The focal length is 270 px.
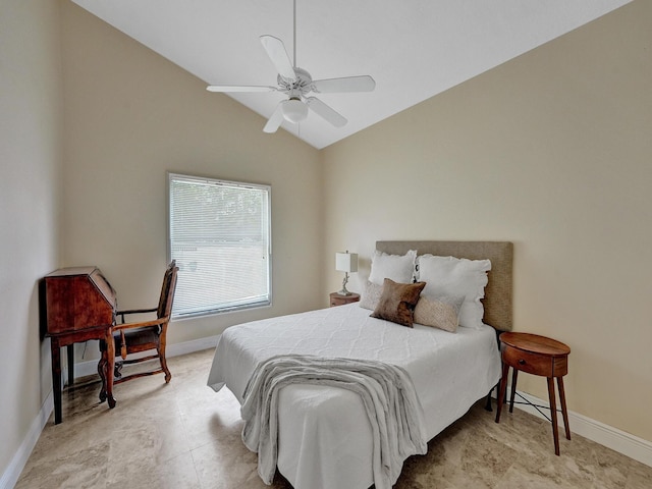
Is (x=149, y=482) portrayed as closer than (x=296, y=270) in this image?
Yes

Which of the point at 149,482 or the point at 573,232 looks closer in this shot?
the point at 149,482

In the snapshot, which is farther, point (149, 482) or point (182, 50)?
point (182, 50)

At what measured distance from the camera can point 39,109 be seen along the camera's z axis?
6.72 feet

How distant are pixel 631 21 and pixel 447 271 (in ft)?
6.54

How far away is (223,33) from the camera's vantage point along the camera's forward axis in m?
2.57

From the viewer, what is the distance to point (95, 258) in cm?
277

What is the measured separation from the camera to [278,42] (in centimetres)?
145

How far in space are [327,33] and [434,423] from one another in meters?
2.99

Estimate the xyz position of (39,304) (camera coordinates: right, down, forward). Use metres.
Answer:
(-2.16, 0.45, 2.06)

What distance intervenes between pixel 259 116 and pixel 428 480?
4092 millimetres

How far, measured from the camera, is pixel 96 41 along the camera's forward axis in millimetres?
2732

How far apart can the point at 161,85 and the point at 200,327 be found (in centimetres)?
286

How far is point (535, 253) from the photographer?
2.18m

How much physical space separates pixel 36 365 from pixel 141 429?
0.88 meters

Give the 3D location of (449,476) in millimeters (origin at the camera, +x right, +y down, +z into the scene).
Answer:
(712, 1333, 1575)

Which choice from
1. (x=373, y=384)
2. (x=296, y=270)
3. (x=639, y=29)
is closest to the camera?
(x=373, y=384)

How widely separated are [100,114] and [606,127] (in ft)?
14.0

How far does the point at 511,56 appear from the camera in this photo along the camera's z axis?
2.25m

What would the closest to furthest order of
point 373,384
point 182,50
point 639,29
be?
point 373,384
point 639,29
point 182,50

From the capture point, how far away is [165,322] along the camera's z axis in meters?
2.55

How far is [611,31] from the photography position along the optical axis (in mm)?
1813

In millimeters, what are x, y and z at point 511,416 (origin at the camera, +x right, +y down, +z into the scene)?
(1457, 1345, 2146)
